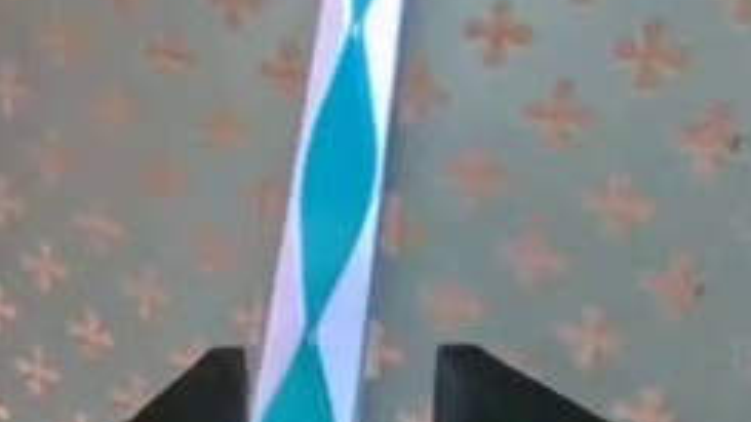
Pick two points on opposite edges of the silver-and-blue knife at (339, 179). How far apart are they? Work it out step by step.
Actual size: about 1.1 cm
Endpoints: (293, 174), (381, 185)
Apparent size = sqrt((381 - 293)^2 + (185 - 174)^2) = 89 px
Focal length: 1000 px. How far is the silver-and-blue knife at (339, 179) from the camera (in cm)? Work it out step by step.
Distance = focal length * actual size / apparent size = 1000 * 1.1 / 89 = 12.4 cm
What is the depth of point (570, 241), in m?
0.109
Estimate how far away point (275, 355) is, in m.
0.125
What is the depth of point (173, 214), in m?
0.126
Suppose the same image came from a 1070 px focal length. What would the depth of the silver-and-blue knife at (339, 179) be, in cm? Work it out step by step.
Distance = focal length * actual size / apparent size = 1070 * 1.1 / 89 = 13.2 cm
